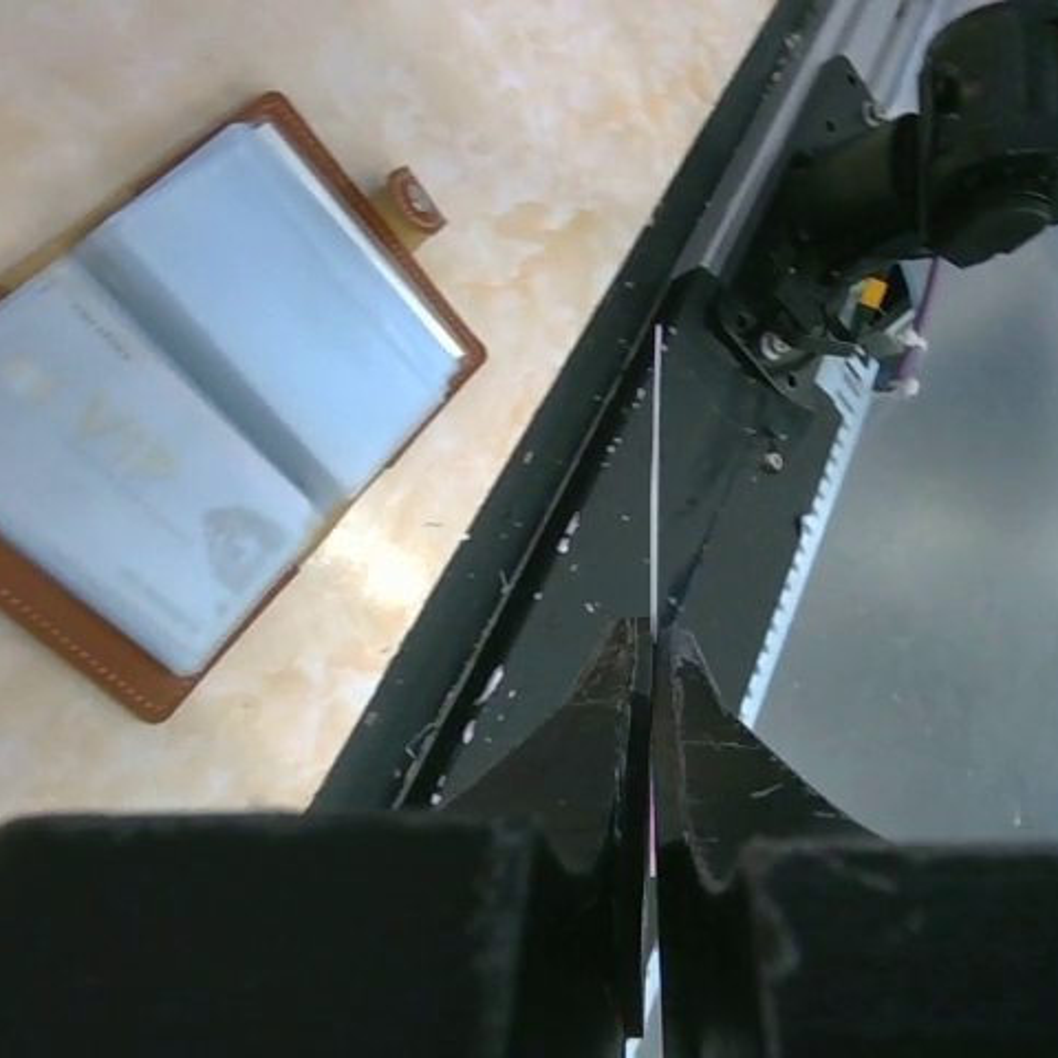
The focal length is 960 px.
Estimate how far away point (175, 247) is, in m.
0.255
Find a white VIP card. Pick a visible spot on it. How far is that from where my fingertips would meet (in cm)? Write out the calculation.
Where the fingertips would meet: at (648, 653), depth ≈ 14.9 cm
White VIP card: at (45, 417), depth ≈ 23.2 cm
Ahead = object depth - fingertip depth = 23.2 - 14.9 = 8.3 cm
Right of the fingertips ≈ -14.8 cm
Down from the fingertips ≈ -4.7 cm
Distance = √(ahead² + right² + down²) = √(8.3² + (-14.8)² + (-4.7)²) = 17.6 cm
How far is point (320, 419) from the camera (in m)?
0.279
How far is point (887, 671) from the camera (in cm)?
49.2
